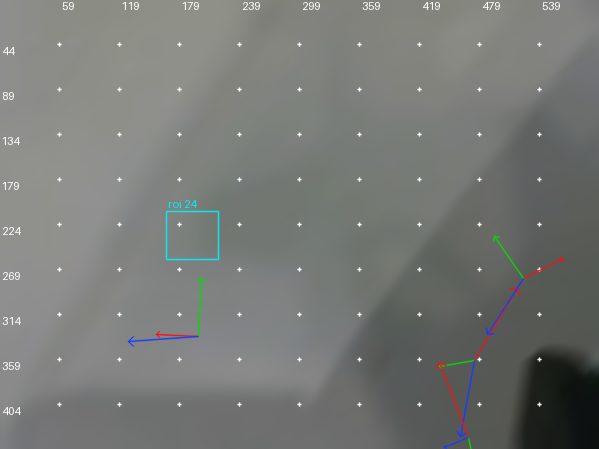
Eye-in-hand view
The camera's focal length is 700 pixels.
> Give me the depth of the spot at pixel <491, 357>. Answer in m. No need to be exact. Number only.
0.28
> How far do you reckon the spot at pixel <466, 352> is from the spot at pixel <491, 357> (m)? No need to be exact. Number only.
0.01
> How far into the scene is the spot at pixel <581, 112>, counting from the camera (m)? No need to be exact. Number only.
0.30
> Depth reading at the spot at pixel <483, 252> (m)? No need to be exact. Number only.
0.28
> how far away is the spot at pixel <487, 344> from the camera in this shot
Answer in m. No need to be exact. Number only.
0.28
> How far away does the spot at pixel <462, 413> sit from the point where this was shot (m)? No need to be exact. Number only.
0.27
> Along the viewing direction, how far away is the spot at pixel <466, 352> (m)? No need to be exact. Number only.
0.28
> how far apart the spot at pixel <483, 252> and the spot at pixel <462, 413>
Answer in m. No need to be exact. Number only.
0.06
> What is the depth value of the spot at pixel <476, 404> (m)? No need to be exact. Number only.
0.27
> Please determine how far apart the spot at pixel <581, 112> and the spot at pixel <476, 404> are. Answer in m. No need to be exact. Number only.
0.13
